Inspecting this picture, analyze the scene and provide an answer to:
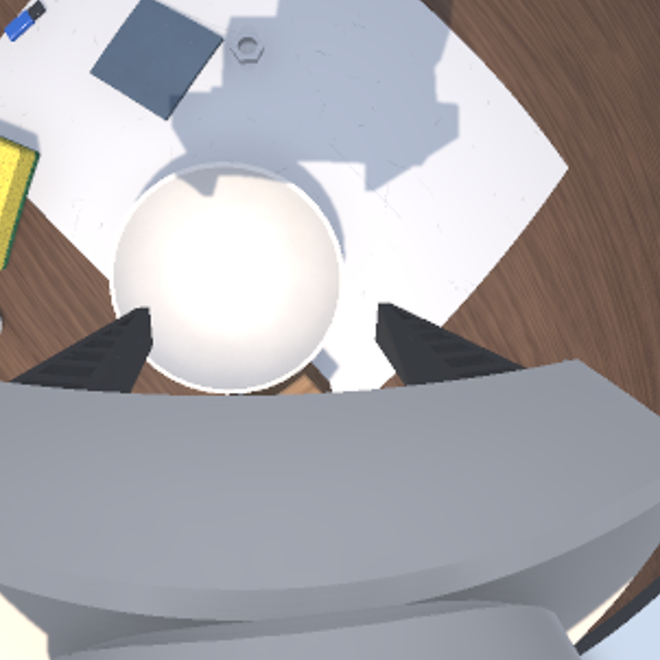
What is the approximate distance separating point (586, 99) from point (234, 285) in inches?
12.63

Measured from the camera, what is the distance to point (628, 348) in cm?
34.8

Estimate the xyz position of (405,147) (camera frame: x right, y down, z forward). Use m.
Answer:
(0.054, -0.118, 0.258)

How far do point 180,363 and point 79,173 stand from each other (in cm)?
14.8

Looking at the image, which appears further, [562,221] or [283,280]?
[562,221]

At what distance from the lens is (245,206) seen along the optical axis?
9.76 inches

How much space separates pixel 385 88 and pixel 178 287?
0.19 m

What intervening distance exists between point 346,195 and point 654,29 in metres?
0.38

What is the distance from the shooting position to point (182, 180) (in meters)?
0.22

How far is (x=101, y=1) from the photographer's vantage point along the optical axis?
0.19 metres

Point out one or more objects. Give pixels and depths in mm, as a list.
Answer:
- bowl (228, 276): 265 mm
- USB stick (25, 20): 177 mm
- nut (248, 38): 213 mm
- tile (156, 57): 209 mm

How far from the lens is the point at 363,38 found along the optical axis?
23.0cm

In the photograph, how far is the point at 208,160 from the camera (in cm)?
24.2

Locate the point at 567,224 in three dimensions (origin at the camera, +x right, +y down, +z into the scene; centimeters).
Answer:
(19.6, -7.4, 29.6)

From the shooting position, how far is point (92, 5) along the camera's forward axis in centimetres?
19.1

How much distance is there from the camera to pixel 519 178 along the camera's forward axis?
0.28 metres
